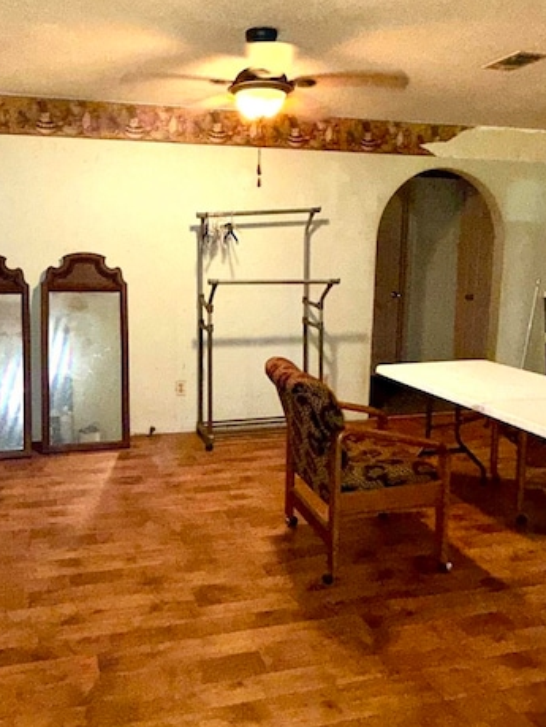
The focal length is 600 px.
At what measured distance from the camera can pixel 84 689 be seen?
203 centimetres

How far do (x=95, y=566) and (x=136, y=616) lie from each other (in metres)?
0.43

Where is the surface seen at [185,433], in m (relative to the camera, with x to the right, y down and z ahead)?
(-0.69, 0.51, 4.60)

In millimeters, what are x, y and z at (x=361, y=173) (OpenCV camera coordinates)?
(681, -1518, 4685)

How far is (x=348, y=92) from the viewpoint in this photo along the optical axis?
3.63 meters

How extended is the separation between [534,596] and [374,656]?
0.85 meters

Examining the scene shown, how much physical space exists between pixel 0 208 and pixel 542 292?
453cm

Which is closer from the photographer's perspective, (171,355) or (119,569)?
(119,569)

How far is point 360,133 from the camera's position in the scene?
4.57 metres

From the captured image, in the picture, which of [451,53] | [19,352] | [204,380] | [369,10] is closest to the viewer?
[369,10]

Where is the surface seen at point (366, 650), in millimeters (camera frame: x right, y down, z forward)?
(322, 1026, 2334)

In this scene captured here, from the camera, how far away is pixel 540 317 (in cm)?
556

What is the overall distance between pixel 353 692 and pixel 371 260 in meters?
3.39

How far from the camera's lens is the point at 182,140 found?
4137mm

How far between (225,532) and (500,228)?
3.68 metres

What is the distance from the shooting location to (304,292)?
4.68 meters

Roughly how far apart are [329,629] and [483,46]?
2.68m

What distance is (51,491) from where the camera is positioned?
347 cm

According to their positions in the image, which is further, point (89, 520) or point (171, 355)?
point (171, 355)

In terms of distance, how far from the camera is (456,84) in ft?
11.7

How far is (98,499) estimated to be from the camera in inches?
134

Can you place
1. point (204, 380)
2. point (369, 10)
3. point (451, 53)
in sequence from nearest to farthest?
point (369, 10) < point (451, 53) < point (204, 380)
